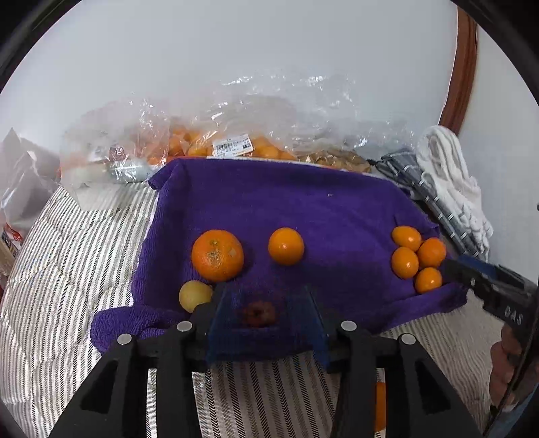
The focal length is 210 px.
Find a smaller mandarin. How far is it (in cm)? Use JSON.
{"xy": [285, 245], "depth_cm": 16.7}
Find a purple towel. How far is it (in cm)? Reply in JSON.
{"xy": [303, 209], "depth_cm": 24.7}
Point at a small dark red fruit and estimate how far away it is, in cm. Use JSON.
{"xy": [259, 313], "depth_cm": 13.3}
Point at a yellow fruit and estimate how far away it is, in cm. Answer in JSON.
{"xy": [195, 296], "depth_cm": 12.7}
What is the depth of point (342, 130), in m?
0.311
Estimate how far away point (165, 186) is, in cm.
18.6
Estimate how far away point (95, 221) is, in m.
0.183
